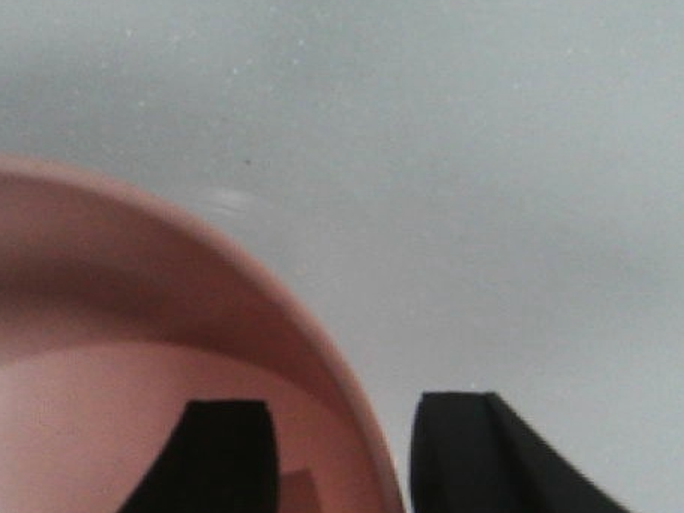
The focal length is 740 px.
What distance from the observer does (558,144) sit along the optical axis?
164 mm

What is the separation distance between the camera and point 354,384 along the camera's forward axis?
0.481 feet

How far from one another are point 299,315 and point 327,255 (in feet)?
0.07

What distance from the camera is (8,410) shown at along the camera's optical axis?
0.505 ft

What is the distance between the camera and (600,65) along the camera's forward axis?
0.16 metres

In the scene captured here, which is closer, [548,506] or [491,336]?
[548,506]

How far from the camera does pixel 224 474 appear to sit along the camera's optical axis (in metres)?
0.09

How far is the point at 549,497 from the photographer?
8.4cm

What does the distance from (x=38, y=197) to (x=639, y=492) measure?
13.9cm

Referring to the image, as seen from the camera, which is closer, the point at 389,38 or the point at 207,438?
the point at 207,438

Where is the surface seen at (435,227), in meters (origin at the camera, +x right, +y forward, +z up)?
(0.021, 0.165, 0.007)

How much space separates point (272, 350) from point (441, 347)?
4.0 centimetres

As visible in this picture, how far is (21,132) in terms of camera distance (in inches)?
6.80

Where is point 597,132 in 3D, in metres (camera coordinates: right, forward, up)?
(0.056, 0.163, 0.027)

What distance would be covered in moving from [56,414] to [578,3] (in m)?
0.14

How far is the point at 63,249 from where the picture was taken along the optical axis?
0.445 feet

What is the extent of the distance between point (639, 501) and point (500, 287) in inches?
2.23

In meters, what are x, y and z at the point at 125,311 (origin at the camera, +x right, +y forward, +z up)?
(-0.044, 0.148, -0.011)

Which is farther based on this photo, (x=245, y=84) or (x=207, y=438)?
(x=245, y=84)

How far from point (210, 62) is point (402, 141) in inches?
1.87

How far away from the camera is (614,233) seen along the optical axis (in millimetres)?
164
